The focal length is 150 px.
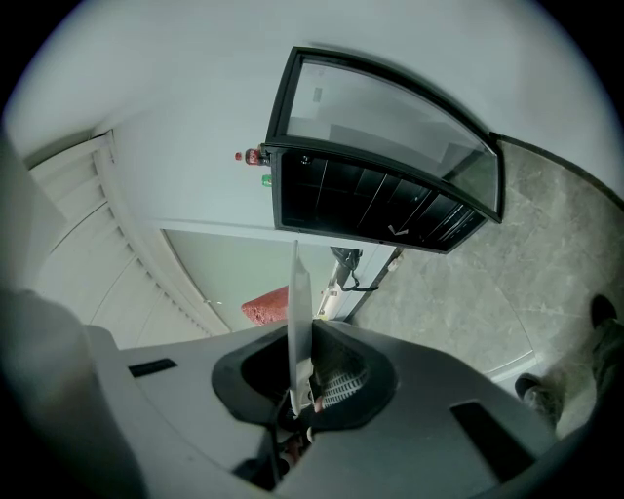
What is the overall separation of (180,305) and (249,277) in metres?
1.677

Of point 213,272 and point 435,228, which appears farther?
point 213,272

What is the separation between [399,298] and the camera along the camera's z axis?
124.9 centimetres

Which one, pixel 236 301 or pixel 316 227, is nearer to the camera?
pixel 316 227

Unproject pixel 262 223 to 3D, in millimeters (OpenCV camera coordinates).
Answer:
(-378, -201, 1097)

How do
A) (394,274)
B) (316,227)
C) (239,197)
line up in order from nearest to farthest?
1. (316,227)
2. (239,197)
3. (394,274)

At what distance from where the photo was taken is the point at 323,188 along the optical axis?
2.682 feet

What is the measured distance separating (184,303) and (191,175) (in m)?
2.443

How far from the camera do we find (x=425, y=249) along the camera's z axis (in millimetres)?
763

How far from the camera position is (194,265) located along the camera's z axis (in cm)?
170.8

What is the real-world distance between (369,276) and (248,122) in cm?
162.5

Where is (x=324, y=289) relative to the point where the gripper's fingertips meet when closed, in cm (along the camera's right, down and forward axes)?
(17.3, 48.2, 179.9)

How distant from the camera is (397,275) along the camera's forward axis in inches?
51.98

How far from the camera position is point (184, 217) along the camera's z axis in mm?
1034

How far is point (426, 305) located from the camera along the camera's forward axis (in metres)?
0.931

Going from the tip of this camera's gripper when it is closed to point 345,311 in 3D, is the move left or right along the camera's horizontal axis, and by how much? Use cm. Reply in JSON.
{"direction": "right", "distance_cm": 51.4}

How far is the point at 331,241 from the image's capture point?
47.59 inches

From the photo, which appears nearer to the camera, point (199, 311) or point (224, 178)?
point (224, 178)

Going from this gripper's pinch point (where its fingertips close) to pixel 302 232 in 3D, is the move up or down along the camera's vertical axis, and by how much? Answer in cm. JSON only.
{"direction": "up", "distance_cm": 13.6}

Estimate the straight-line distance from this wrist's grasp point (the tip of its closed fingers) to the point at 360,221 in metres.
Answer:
0.707

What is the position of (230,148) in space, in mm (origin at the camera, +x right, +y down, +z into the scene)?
(-472, -589, 695)

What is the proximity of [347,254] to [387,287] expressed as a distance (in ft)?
2.010

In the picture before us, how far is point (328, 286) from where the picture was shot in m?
1.847

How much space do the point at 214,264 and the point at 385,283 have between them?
203.4 cm

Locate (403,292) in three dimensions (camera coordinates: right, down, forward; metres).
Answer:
(0.851, 0.403, 1.213)

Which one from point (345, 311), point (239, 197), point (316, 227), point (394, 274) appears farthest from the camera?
point (345, 311)

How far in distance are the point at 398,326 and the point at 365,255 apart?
76.4cm
